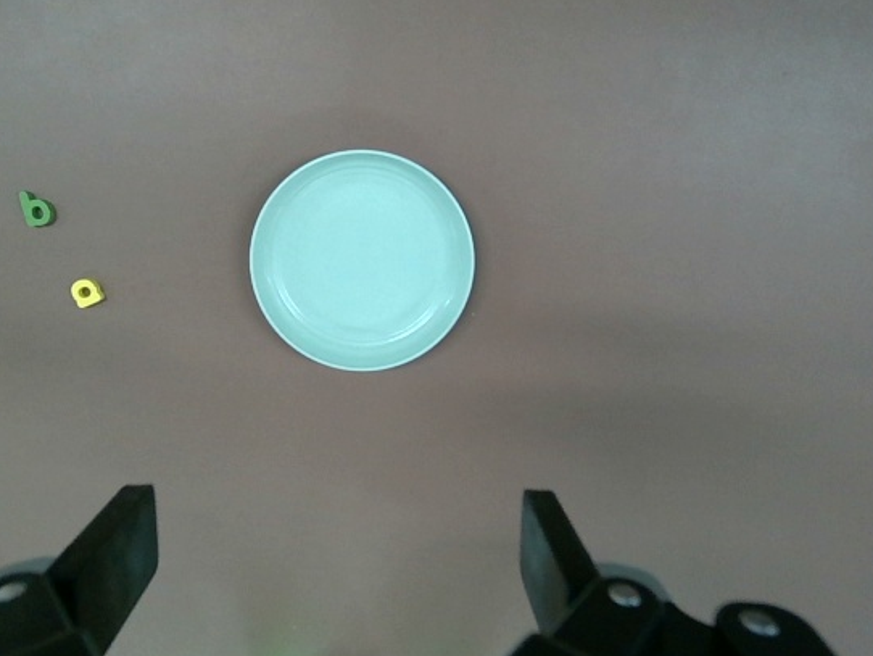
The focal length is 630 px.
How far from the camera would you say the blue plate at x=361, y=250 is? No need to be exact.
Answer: ~57 centimeters
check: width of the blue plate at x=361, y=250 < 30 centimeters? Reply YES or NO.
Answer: YES
